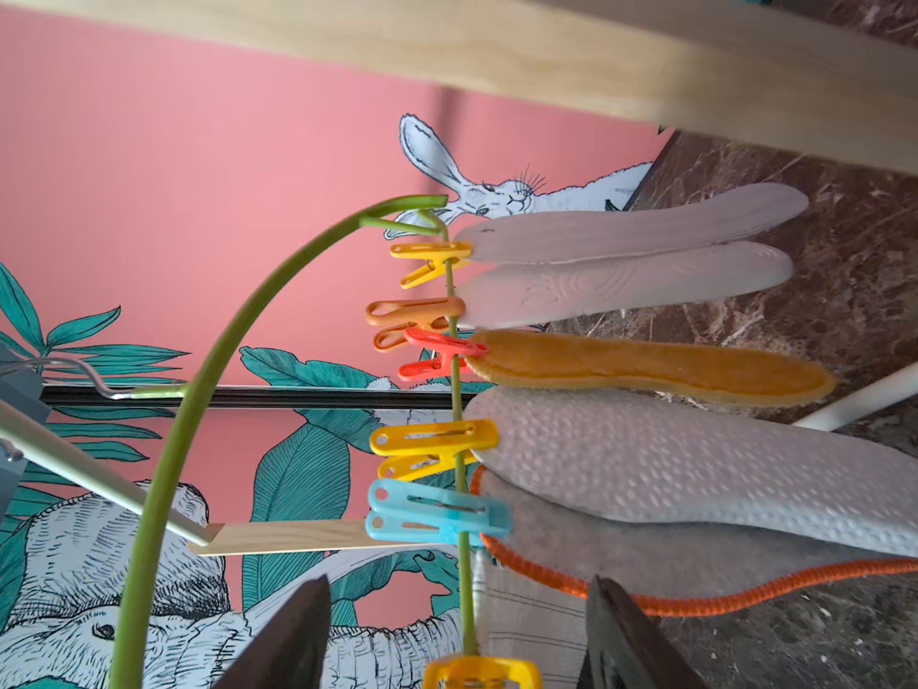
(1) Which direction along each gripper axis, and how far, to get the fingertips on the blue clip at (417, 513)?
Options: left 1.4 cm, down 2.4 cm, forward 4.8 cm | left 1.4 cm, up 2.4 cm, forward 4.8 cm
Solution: left 1.4 cm, down 2.4 cm, forward 4.8 cm
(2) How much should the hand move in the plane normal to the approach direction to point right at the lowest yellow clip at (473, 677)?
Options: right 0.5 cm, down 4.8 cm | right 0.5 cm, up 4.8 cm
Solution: right 0.5 cm, down 4.8 cm
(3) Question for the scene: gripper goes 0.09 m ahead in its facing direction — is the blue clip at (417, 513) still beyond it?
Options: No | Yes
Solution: No
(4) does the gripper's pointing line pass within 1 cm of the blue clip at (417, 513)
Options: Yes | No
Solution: No
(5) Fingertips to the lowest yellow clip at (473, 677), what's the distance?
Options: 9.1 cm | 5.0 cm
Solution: 5.0 cm
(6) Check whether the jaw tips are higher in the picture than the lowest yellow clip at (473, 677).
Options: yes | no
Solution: yes
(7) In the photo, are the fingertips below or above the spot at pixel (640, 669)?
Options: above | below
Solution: above
